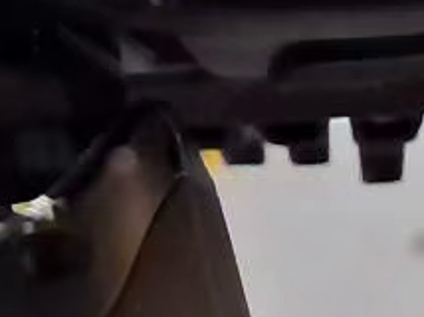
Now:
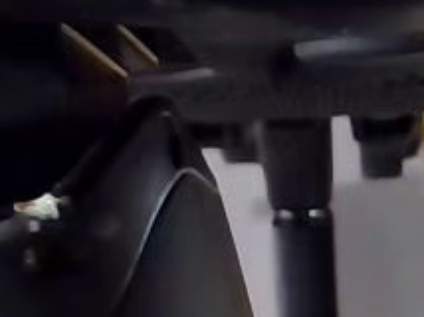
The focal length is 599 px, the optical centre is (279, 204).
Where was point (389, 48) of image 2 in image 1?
on the gripper
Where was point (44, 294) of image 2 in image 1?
on the gripper
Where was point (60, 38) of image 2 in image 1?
on the gripper
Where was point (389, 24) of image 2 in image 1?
on the gripper
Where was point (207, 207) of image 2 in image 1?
on the gripper
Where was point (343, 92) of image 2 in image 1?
on the gripper
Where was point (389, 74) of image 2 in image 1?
on the gripper
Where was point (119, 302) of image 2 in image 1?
on the gripper
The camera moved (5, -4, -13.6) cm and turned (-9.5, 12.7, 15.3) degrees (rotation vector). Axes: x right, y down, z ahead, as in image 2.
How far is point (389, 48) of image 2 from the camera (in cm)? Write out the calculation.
In image 1: it moves with the camera, so can't triangulate
Depth ≈ 7.9 cm
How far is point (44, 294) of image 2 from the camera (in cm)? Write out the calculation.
In image 1: it moves with the camera, so can't triangulate
Depth ≈ 5.7 cm
